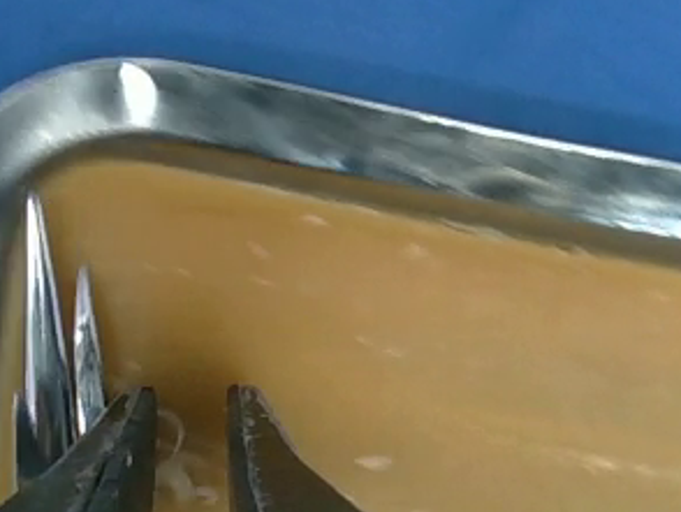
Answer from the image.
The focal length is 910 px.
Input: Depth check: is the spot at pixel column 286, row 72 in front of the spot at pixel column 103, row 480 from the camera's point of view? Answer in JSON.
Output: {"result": false}
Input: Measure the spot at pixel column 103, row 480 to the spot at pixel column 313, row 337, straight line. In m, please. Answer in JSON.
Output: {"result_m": 0.049}
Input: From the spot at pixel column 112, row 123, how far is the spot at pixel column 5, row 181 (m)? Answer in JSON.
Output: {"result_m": 0.019}
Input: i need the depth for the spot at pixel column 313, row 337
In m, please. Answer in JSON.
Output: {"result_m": 0.141}
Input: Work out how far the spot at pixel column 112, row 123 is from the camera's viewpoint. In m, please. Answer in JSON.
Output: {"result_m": 0.125}
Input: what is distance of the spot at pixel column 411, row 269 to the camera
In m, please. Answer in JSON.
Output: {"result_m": 0.140}
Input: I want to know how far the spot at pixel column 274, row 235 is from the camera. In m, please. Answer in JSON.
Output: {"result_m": 0.136}
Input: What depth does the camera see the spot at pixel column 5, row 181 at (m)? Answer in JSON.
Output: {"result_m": 0.128}
